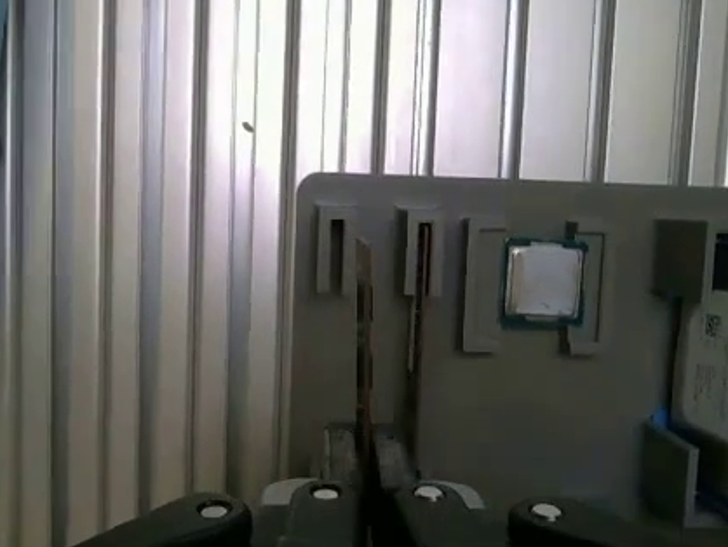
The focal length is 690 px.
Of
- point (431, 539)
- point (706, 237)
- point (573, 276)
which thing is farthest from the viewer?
point (573, 276)

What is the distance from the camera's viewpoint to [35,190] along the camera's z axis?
0.29 metres

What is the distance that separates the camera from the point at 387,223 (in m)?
0.30

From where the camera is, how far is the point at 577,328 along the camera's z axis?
305 mm

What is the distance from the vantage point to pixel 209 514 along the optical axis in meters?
0.11

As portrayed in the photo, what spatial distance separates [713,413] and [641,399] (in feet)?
0.12

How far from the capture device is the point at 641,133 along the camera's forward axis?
316 mm

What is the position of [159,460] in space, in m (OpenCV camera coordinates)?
(-0.093, 0.085, 0.308)

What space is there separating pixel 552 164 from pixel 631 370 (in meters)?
0.10

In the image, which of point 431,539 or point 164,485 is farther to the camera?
point 164,485

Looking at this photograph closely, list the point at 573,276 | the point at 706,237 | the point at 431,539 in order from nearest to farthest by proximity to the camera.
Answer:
the point at 431,539 < the point at 706,237 < the point at 573,276

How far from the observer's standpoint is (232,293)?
30.5cm

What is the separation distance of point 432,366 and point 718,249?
126 millimetres

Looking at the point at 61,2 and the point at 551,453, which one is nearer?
the point at 61,2

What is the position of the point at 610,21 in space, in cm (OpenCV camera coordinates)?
(10.9, -11.2, 31.0)

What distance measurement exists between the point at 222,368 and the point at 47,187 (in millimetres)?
111

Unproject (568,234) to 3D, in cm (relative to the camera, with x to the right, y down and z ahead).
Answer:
(8.8, -1.7, 30.4)

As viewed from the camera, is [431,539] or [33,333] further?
[33,333]

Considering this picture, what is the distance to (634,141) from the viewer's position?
31.6 centimetres

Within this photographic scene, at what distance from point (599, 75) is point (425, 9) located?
3.28 inches

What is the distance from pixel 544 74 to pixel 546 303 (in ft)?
0.33

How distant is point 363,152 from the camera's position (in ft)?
1.00

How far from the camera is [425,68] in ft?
0.99
